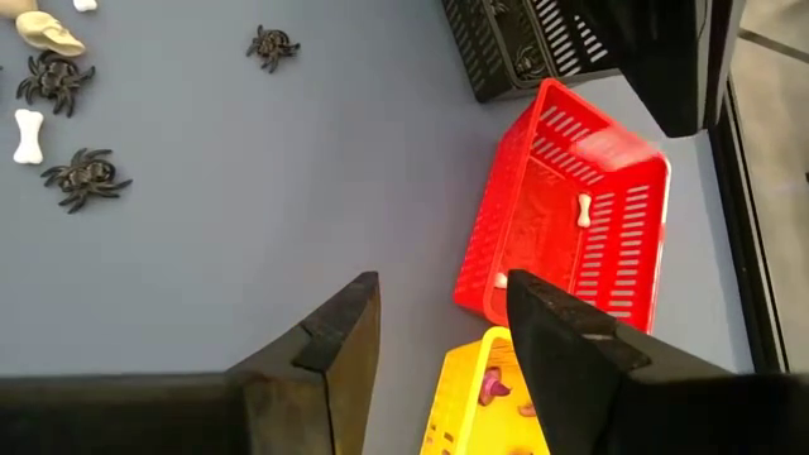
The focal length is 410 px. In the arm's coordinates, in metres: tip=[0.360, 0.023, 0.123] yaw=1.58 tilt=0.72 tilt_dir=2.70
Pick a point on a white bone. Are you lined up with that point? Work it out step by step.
White bone: at (29, 118)
Where the gripper would land, going straight down: (338, 318)
Error right in the picture ≈ -0.150 m
Error up in the picture ≈ 0.085 m
Picture right, in the arm's axes = (cos(yaw), sin(yaw)) = (cos(1.58), sin(1.58)) = (-0.009, 1.000)
Picture up, in the arm's axes = (-sin(yaw), cos(yaw)) = (-1.000, -0.009)
Move = error right * picture right + error up * picture up = -0.150 * (-0.009, 1.000) + 0.085 * (-1.000, -0.009) = (-0.084, -0.151) m
Goal = tip + move = (0.360, 0.023) + (-0.084, -0.151) = (0.276, -0.128) m
Distance to move = sqrt((-0.084)^2 + (-0.151)^2) = 0.173 m
Lined up (within 0.02 m)? 0.173 >= 0.02, so no
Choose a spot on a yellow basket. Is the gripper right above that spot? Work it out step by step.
Yellow basket: at (493, 435)
Where the gripper would land, going straight down: (338, 318)
Error right in the picture ≈ 0.096 m
Error up in the picture ≈ -0.066 m
Picture right, in the arm's axes = (cos(yaw), sin(yaw)) = (cos(1.58), sin(1.58)) = (-0.009, 1.000)
Picture up, in the arm's axes = (-sin(yaw), cos(yaw)) = (-1.000, -0.009)
Move = error right * picture right + error up * picture up = 0.096 * (-0.009, 1.000) + (-0.066) * (-1.000, -0.009) = (0.065, 0.097) m
Goal = tip + move = (0.360, 0.023) + (0.065, 0.097) = (0.425, 0.120) m
Distance to move = sqrt(0.065^2 + 0.097^2) = 0.117 m
Lined up (within 0.02 m)? 0.117 >= 0.02, so no
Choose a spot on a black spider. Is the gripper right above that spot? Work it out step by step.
Black spider: at (85, 177)
Where the gripper would land, going straight down: (338, 318)
Error right in the picture ≈ -0.125 m
Error up in the picture ≈ 0.061 m
Picture right, in the arm's axes = (cos(yaw), sin(yaw)) = (cos(1.58), sin(1.58)) = (-0.009, 1.000)
Picture up, in the arm's axes = (-sin(yaw), cos(yaw)) = (-1.000, -0.009)
Move = error right * picture right + error up * picture up = -0.125 * (-0.009, 1.000) + 0.061 * (-1.000, -0.009) = (-0.060, -0.126) m
Goal = tip + move = (0.360, 0.023) + (-0.060, -0.126) = (0.300, -0.103) m
Distance to move = sqrt((-0.060)^2 + (-0.126)^2) = 0.140 m
Lined up (within 0.02 m)? 0.140 >= 0.02, so no
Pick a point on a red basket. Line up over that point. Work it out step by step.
Red basket: at (579, 157)
Where the gripper would land, going straight down: (338, 318)
Error right in the picture ≈ 0.164 m
Error up in the picture ≈ 0.114 m
Picture right, in the arm's axes = (cos(yaw), sin(yaw)) = (cos(1.58), sin(1.58)) = (-0.009, 1.000)
Picture up, in the arm's axes = (-sin(yaw), cos(yaw)) = (-1.000, -0.009)
Move = error right * picture right + error up * picture up = 0.164 * (-0.009, 1.000) + 0.114 * (-1.000, -0.009) = (-0.115, 0.163) m
Goal = tip + move = (0.360, 0.023) + (-0.115, 0.163) = (0.245, 0.186) m
Distance to move = sqrt((-0.115)^2 + 0.163^2) = 0.199 m
Lined up before moving (within 0.02 m)? 0.199 >= 0.02, so no
